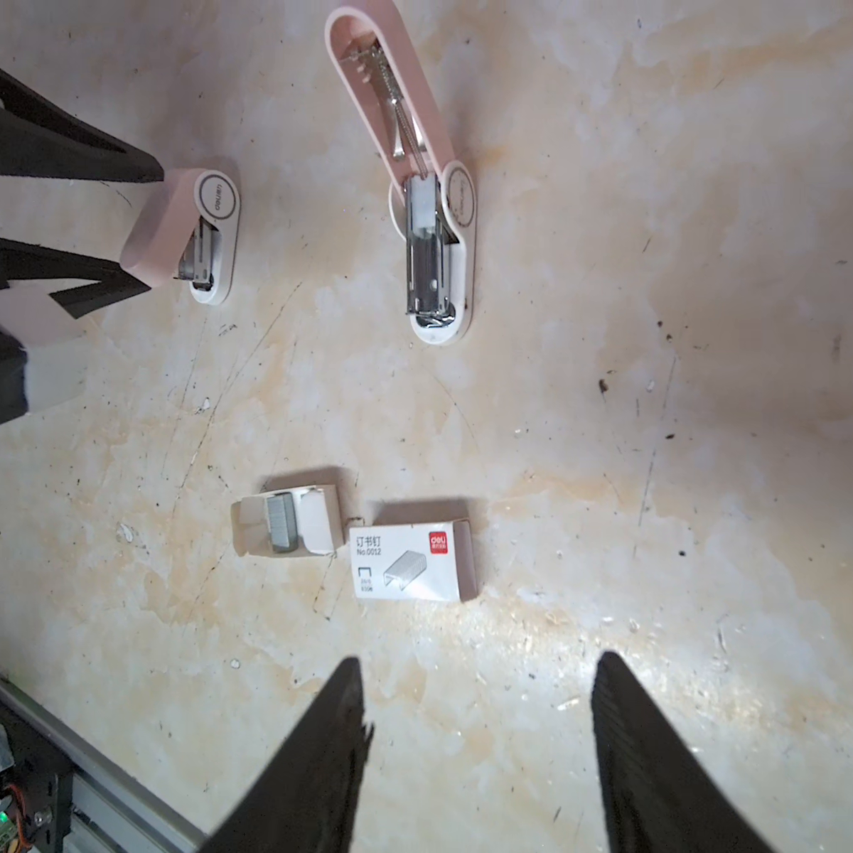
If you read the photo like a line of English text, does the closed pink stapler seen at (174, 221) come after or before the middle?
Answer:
before
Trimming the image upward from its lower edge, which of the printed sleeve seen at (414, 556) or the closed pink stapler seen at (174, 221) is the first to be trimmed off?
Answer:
the printed sleeve
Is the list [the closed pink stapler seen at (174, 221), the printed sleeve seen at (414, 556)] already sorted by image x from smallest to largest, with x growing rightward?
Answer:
yes
